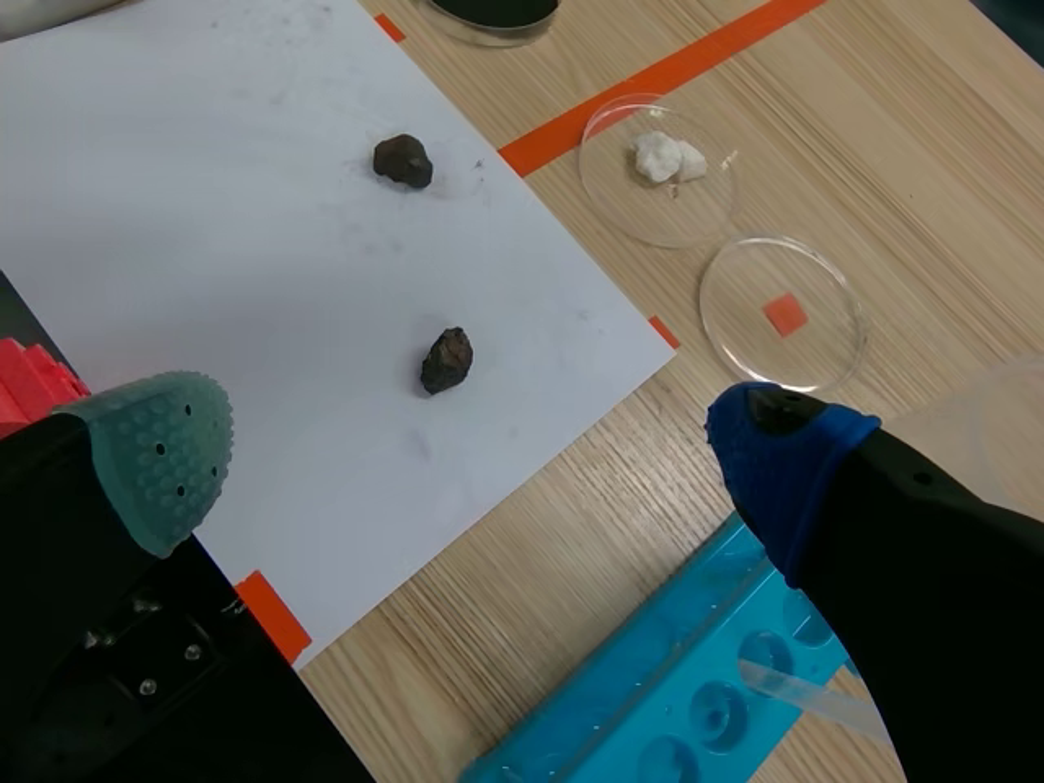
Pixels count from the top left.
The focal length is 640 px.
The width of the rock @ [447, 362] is 0.7 in.
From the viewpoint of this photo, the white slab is 11.1 in away.
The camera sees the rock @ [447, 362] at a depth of 10.5 in.
